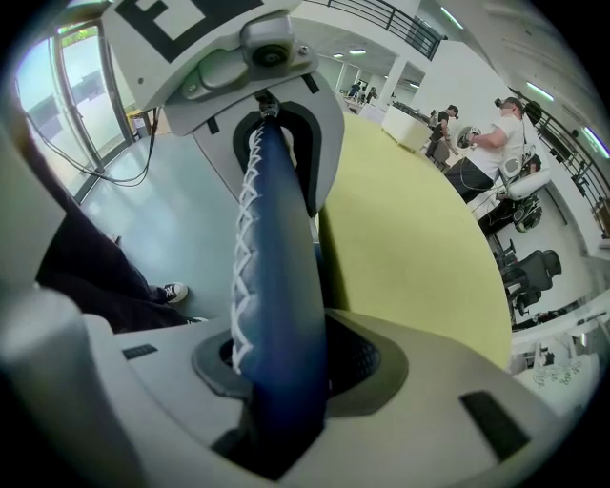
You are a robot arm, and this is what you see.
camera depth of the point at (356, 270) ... 15.3 cm.
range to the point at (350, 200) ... 20.8 cm.
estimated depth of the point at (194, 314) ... 64.9 cm.
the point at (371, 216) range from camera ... 20.0 cm.
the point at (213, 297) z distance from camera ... 72.0 cm.
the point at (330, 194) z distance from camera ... 20.6 cm.
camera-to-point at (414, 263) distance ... 17.3 cm.
